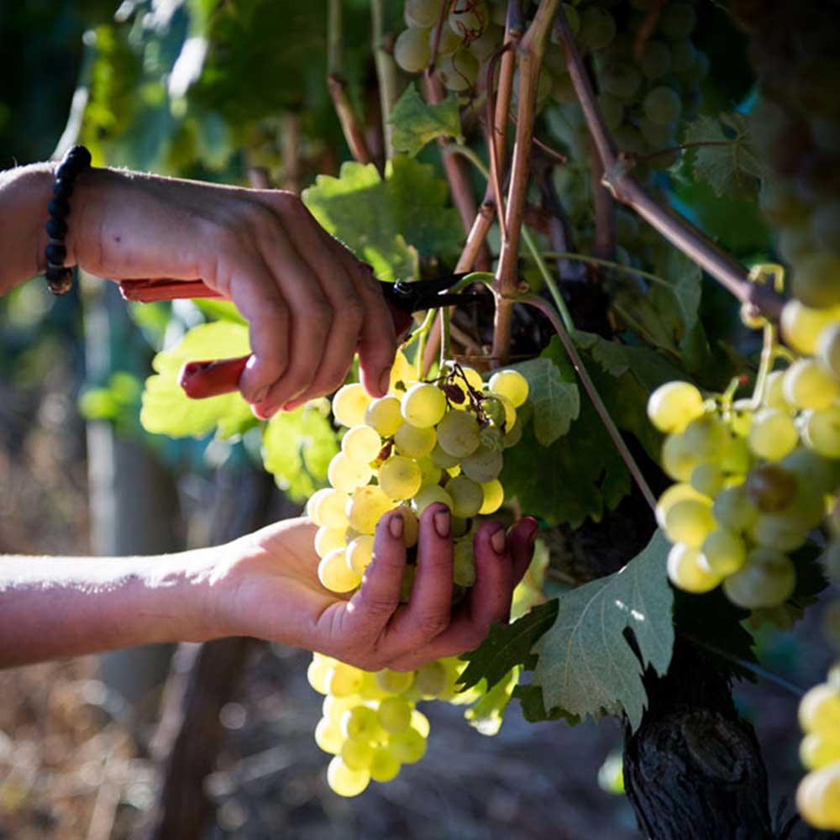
Ignore everything else; how wide is the pruning shears?
A. 0.104 m
B. 0.048 m
Answer:
B
Actual length of the bunch of green grapes located at 347,517, please.
A. 0.202 m
B. 0.650 m
C. 0.363 m
Answer:
A
depth of the black beaded bracelet
A. 1.859 m
B. 0.708 m
C. 1.147 m
Answer:
B
how big is the pruning shears lengthwise
A. 0.168 m
B. 0.271 m
Answer:
A
Length of the black beaded bracelet (longest side)?
A. 0.028 m
B. 0.068 m
C. 0.043 m
Answer:
B
Find the distance between the pruning shears located at 233,370 and the bunch of green grapes located at 347,517.
A. 0.674 m
B. 0.092 m
C. 0.179 m
D. 0.347 m
Answer:
B
